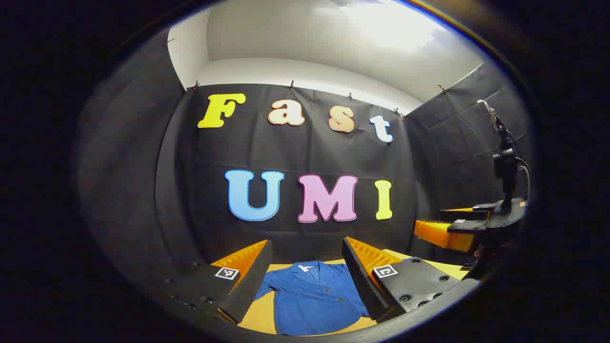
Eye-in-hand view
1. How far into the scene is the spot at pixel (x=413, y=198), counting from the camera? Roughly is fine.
38in.
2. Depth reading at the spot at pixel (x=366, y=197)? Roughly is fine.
37in.
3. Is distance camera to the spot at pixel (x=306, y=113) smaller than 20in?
No.
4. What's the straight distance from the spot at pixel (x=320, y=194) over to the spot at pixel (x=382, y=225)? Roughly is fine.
21in.
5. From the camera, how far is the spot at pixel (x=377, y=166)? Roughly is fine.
39in.
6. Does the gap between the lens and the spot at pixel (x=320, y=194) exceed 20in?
Yes.
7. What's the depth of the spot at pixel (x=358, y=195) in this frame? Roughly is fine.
37in.
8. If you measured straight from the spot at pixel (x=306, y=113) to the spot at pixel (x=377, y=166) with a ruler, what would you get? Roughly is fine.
26in.
